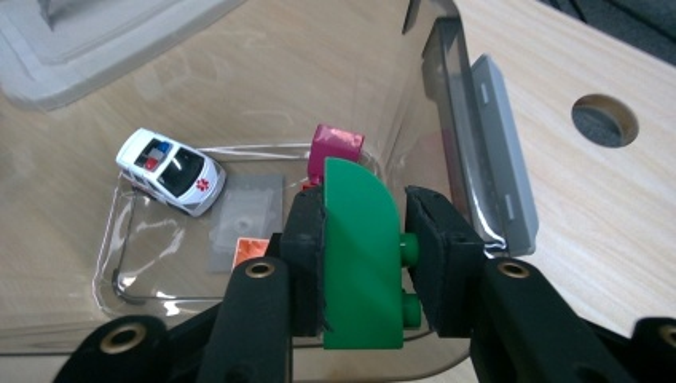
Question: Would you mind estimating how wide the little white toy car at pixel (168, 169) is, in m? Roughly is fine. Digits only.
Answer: 0.04

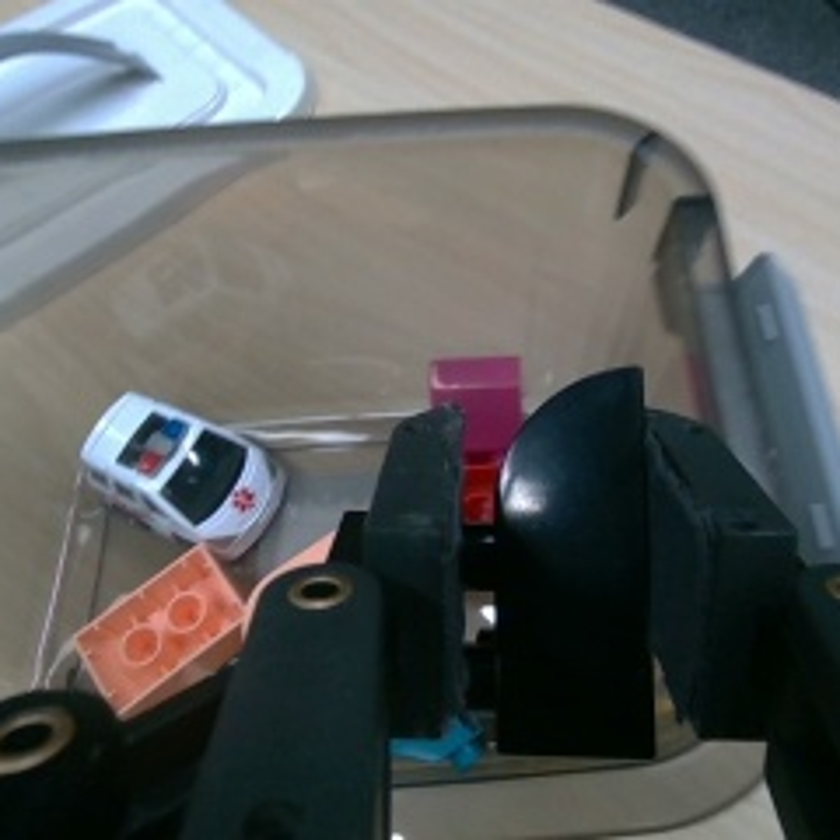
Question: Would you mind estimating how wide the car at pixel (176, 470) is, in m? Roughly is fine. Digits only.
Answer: 0.04

